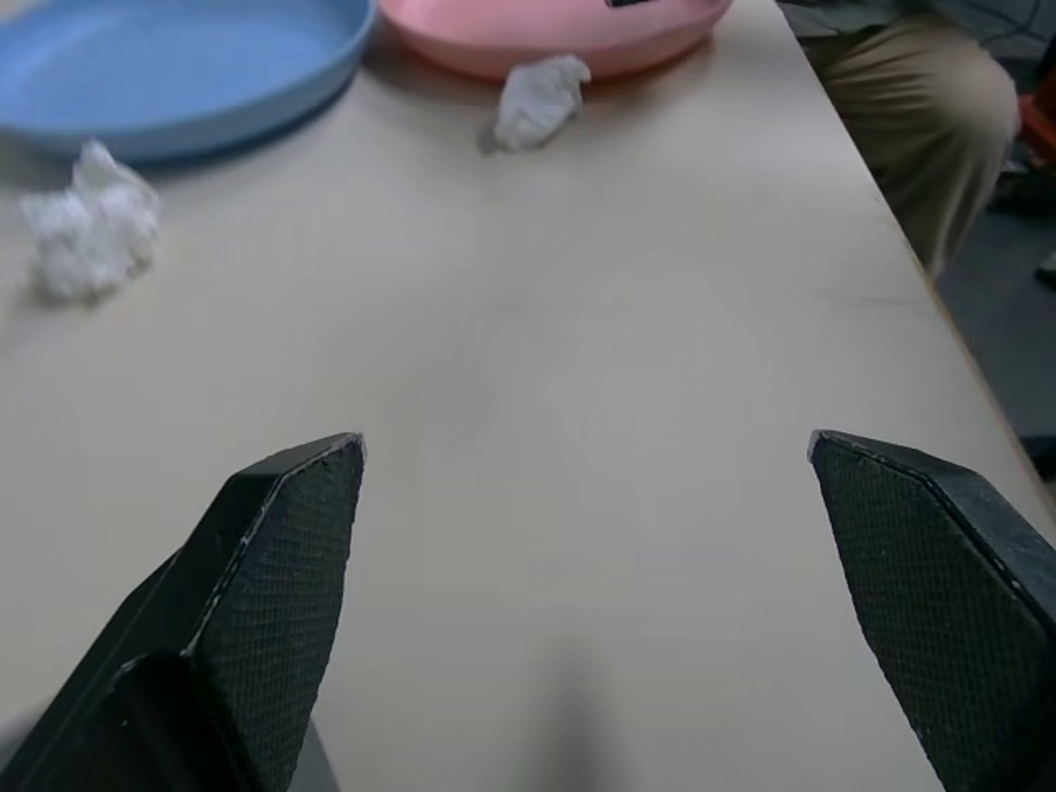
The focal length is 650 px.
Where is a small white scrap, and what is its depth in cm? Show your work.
Position in the image: (93, 230)
Edge pixels: (35, 273), (145, 181)
Size in pixels = √((145 - 35)² + (273 - 181)²) = 143 px
Physical size ≈ 5.0 cm
Depth = focal length × physical size / size in pixels = 650 × 5.0 / 143 = 22.7 cm
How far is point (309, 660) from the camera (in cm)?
7.8
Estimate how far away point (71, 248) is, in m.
0.223
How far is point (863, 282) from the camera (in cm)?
22.1
